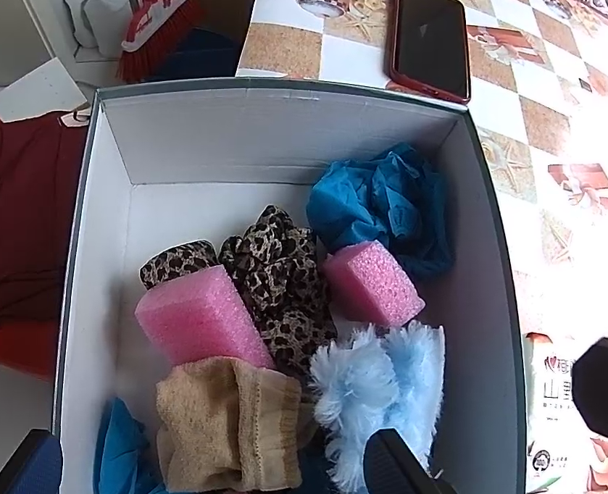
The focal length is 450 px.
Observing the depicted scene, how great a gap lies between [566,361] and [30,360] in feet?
1.883

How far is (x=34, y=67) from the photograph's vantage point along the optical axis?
91.2cm

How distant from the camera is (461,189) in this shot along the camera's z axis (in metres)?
0.247

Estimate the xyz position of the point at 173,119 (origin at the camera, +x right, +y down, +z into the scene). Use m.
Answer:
(-0.070, -0.073, 0.235)

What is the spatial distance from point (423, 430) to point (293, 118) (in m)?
0.176

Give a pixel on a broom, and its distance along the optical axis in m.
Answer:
[150, 25], 0.808 m

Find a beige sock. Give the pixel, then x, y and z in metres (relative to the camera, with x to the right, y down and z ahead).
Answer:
[229,434], at (-0.031, 0.082, 0.181)

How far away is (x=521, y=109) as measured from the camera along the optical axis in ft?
1.266

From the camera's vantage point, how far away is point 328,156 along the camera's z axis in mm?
284

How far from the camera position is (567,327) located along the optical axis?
0.311 metres

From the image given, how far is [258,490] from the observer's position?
0.636 ft

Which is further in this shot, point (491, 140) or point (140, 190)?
point (491, 140)

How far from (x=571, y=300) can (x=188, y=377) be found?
1.001 ft

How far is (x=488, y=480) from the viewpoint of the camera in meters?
0.187

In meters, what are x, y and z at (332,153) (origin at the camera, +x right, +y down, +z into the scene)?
(0.019, -0.059, 0.279)

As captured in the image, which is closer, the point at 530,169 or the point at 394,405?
the point at 394,405

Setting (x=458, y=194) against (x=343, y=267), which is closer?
(x=343, y=267)

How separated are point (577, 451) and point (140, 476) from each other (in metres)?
0.254

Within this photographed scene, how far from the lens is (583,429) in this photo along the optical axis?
215mm

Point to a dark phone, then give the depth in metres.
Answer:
(430,40), 0.384 metres

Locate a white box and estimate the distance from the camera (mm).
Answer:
[280, 135], 261 mm
